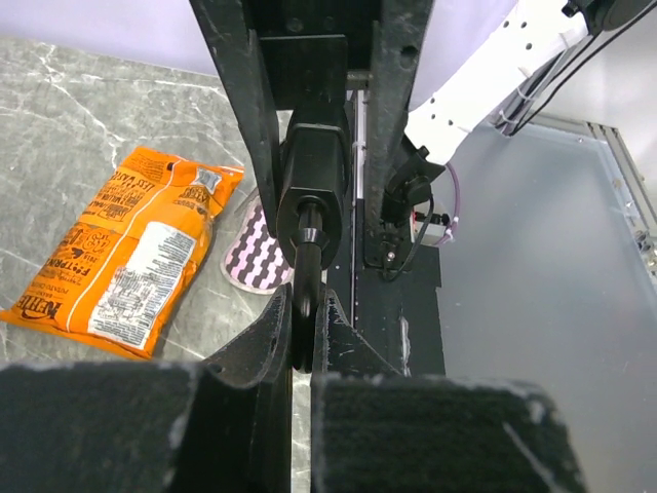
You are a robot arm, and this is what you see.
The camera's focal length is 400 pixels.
the spot at pixel [536, 97] distance from lens: 71.6 cm.
depth at the spot at pixel [279, 149]: 18.8 cm.
the spot at pixel [168, 227] camera depth: 48.0 cm.
deeper of the spot at pixel [317, 133] and the spot at pixel [157, 63]: The spot at pixel [157, 63].
more remote of the spot at pixel [343, 274] and the spot at pixel [455, 24]: The spot at pixel [455, 24].
measured distance the spot at pixel [455, 24] to the spot at pixel [536, 97]: 20.3 cm.
Euclidean the spot at pixel [317, 133]–the spot at pixel [157, 63]: 71.8 cm.
